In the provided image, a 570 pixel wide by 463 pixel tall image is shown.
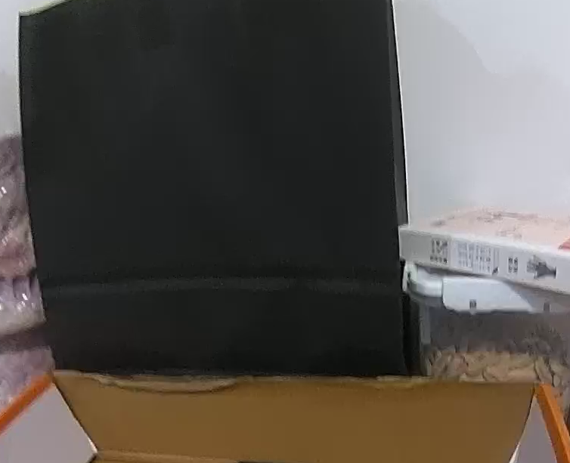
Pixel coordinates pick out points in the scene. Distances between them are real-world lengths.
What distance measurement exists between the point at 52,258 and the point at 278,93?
0.194 m

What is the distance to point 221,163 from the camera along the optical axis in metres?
0.327

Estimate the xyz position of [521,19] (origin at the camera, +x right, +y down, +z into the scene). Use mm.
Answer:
(161, -164, 364)

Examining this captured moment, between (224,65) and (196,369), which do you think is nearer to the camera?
(224,65)

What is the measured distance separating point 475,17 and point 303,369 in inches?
10.89

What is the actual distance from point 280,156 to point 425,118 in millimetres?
141

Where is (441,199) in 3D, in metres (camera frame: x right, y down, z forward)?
(0.114, -0.027, 0.410)

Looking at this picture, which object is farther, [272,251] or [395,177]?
[272,251]

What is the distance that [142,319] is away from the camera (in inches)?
14.24

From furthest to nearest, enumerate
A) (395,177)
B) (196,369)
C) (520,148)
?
(520,148) → (196,369) → (395,177)

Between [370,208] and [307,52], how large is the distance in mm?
93

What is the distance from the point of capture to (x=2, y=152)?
372 mm

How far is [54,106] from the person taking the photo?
35.2cm

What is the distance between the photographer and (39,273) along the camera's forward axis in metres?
0.379

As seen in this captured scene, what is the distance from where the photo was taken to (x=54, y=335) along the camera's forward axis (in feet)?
1.264

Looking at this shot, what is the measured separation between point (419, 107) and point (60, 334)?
12.03 inches

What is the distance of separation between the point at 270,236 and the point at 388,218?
69mm

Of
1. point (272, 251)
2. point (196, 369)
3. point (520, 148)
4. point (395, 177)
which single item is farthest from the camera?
point (520, 148)

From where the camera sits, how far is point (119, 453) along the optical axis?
0.369 metres

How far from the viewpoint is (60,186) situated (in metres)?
0.361

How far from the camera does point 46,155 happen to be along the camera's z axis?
0.360 m

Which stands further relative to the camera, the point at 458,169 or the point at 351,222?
the point at 458,169

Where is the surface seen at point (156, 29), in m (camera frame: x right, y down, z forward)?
(-0.078, -0.127, 0.324)
